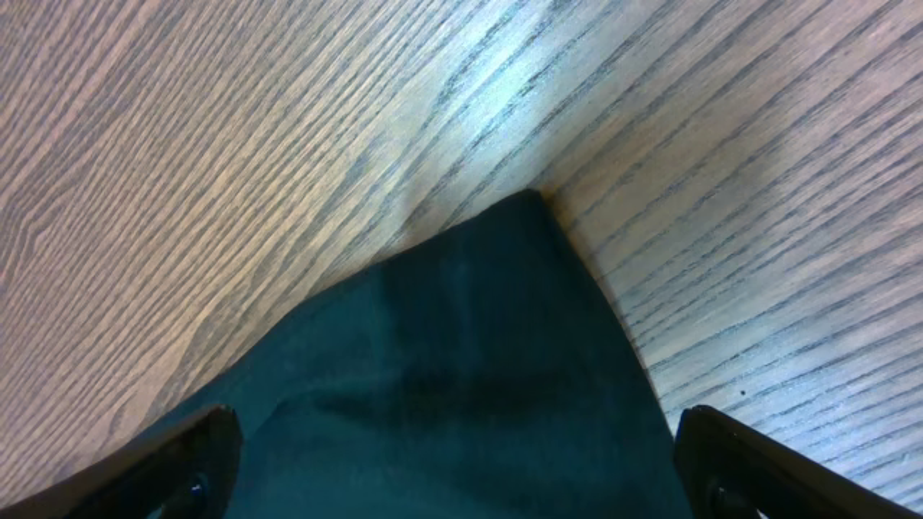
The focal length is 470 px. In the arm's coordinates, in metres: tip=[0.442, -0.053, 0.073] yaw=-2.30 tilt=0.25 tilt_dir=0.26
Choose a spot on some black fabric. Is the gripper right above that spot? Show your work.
Black fabric: pixel (440, 397)
Spot straight below the gripper: (503, 295)
Offset right in the picture ≈ -0.024 m
Offset up in the picture ≈ -0.045 m
Picture right, in the arm's axes = (cos(yaw), sin(yaw)) = (cos(-2.30), sin(-2.30)) = (-0.666, -0.746)
Picture up, in the arm's axes = (-sin(yaw), cos(yaw)) = (0.746, -0.666)
Move = offset right × picture right + offset up × picture up = -0.024 × (-0.666, -0.746) + (-0.045) × (0.746, -0.666) = (-0.018, 0.048) m
New position = tip + move = (0.442, -0.053) + (-0.018, 0.048) = (0.424, -0.005) m
Distance to move = √((-0.018)² + 0.048²) = 0.051 m
Lined up (within 0.02 m)? 0.051 ≥ 0.02, so no
